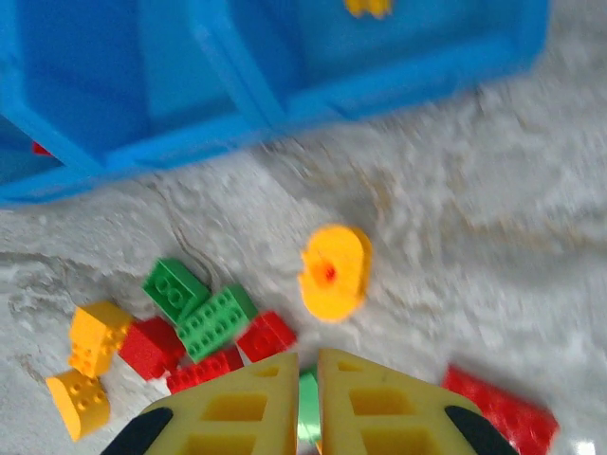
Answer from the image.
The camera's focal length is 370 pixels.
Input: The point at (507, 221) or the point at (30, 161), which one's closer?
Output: point at (507, 221)
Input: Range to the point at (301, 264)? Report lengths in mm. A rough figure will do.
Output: 284
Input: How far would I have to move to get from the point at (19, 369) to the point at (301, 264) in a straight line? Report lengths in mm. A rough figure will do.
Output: 352
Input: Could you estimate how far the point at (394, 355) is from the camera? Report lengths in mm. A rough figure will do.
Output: 259
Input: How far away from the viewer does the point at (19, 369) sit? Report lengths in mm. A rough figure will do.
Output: 399
